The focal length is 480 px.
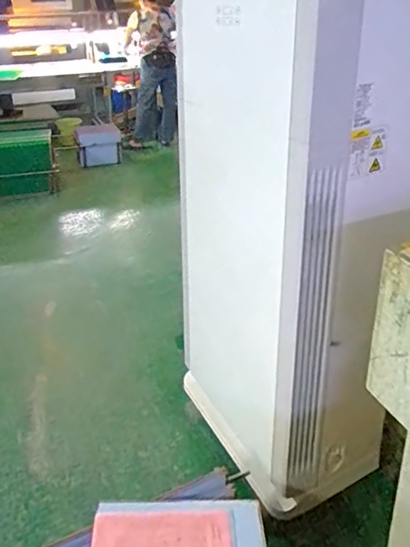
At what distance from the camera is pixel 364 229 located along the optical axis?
1262mm

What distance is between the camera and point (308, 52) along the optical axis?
0.952 m

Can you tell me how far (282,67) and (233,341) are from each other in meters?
1.137

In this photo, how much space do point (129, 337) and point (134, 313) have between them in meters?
0.259

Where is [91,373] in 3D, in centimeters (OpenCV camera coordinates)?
(-54.5, 43.1, 238.8)

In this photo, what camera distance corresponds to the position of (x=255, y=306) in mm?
1966

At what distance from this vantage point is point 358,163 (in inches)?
43.63

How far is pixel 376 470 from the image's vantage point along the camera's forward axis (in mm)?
1814

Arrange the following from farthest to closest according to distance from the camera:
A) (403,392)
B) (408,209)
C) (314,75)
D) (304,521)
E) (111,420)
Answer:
(111,420)
(304,521)
(408,209)
(314,75)
(403,392)

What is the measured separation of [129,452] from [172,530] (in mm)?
707

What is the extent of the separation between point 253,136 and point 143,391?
4.224 feet

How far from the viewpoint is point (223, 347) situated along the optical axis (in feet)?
6.784

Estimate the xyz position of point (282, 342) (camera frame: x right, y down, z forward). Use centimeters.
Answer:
(20.2, 16.0, 136.2)

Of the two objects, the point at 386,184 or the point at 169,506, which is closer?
the point at 386,184

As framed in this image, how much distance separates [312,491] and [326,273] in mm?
783

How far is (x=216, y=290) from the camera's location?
208.0 cm

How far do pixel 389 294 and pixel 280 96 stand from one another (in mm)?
795

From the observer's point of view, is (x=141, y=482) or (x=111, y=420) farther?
(x=111, y=420)

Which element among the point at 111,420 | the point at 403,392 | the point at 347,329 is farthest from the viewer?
the point at 111,420

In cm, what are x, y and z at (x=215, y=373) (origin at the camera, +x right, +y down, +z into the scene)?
(3.2, 36.5, 208.0)

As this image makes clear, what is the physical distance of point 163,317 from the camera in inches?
110.71

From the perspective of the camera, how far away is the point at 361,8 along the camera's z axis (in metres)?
0.898

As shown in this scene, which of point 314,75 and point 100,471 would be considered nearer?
point 314,75
